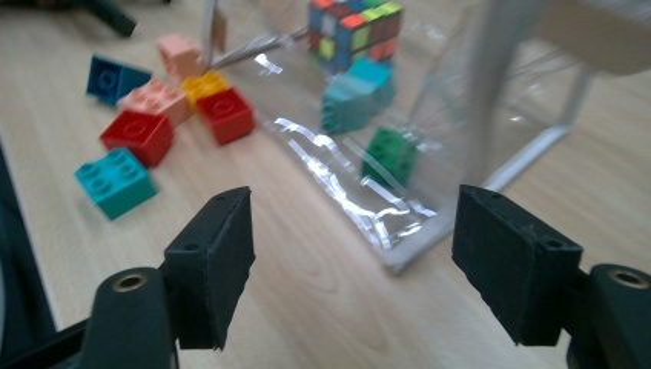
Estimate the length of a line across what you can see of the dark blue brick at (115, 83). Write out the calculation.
Physical size ≈ 3.4 cm
Endpoints: (108, 105), (122, 63)
Size in the image = sqrt((122 - 108)^2 + (105 - 63)^2) = 44 px
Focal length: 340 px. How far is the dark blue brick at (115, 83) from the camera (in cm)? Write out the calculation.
Distance = focal length * physical size / size in the image = 340 * 3.4 / 44 = 26.3 cm
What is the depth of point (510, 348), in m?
0.16
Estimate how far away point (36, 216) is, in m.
0.20
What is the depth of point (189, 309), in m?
0.07
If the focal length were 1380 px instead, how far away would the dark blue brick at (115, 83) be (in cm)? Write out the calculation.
Distance = focal length * physical size / size in the image = 1380 * 3.4 / 44 = 106.6 cm
